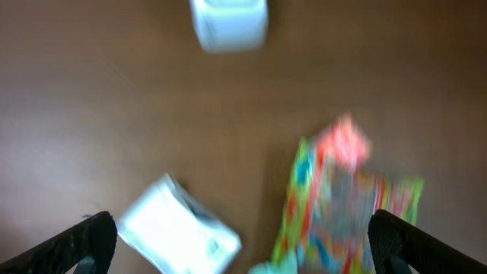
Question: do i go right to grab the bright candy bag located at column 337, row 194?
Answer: Yes

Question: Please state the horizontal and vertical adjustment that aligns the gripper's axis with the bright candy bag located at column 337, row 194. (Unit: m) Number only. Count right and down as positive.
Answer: [0.11, 0.11]

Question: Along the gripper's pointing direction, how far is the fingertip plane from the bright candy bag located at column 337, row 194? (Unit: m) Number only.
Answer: 0.15

